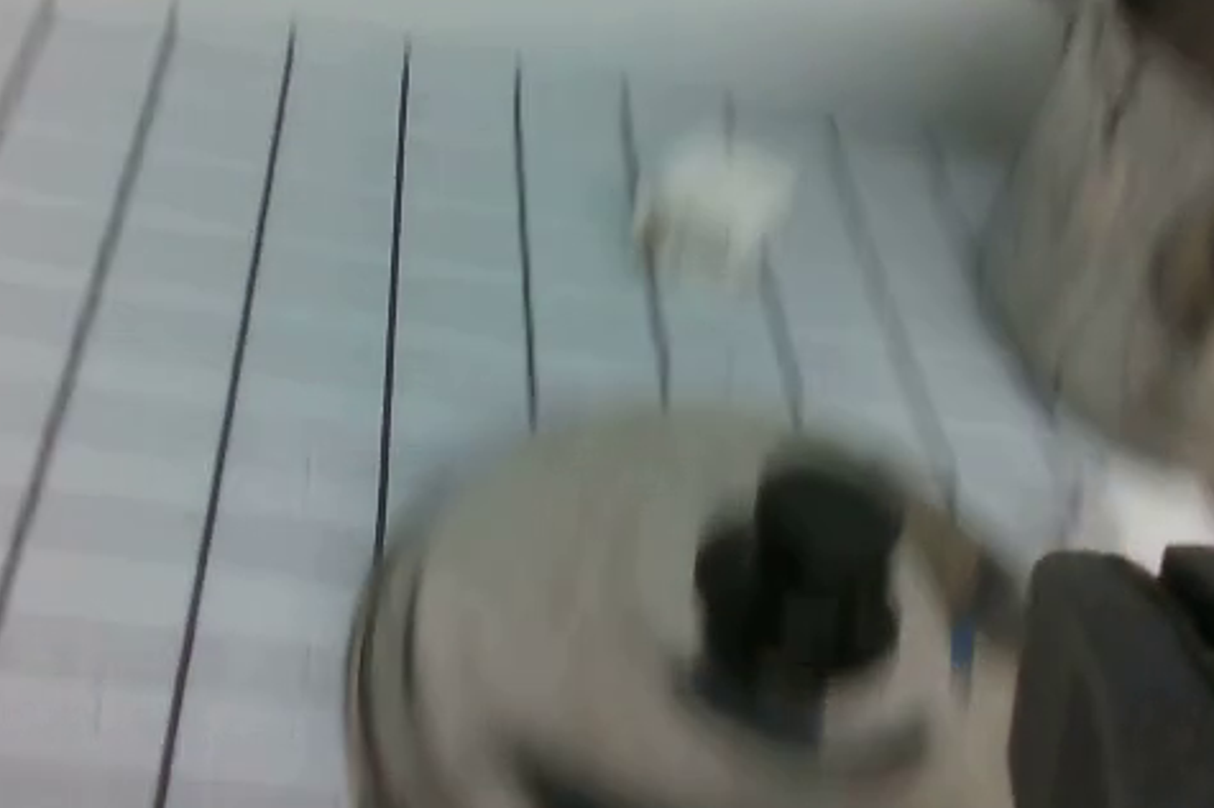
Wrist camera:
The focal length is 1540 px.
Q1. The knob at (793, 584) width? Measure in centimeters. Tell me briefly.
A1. Edge to edge, the knob at (793, 584) spans 4.9 centimeters.

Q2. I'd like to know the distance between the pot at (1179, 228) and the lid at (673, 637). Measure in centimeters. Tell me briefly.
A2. A string stretched from the pot at (1179, 228) to the lid at (673, 637) would measure 24.7 centimeters.

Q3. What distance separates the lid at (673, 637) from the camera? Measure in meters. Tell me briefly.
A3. From where the picture was taken, the lid at (673, 637) is about 0.384 meters away.

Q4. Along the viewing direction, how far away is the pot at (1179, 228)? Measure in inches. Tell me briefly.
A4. The distance from the camera to the pot at (1179, 228) is 20.4 inches.

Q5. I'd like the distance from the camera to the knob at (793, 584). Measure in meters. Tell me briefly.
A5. The knob at (793, 584) has a depth from the camera of 0.366 meters.

